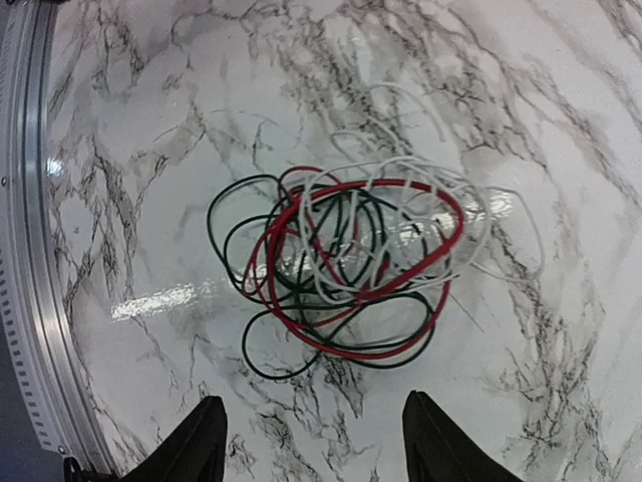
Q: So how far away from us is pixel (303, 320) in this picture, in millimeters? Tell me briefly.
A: Pixel (303, 320) appears at a camera distance of 191mm.
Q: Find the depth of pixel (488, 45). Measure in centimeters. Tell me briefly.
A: The z-distance from the camera to pixel (488, 45) is 17.7cm.
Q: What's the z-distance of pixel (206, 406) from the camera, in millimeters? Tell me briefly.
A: Pixel (206, 406) is at a depth of 84mm.
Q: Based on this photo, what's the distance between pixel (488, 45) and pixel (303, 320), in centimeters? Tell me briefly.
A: Measured point to point, pixel (488, 45) and pixel (303, 320) are 20.6cm apart.
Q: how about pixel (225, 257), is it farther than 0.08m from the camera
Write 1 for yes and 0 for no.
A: 1
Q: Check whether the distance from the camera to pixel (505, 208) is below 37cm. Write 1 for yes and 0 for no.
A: 1
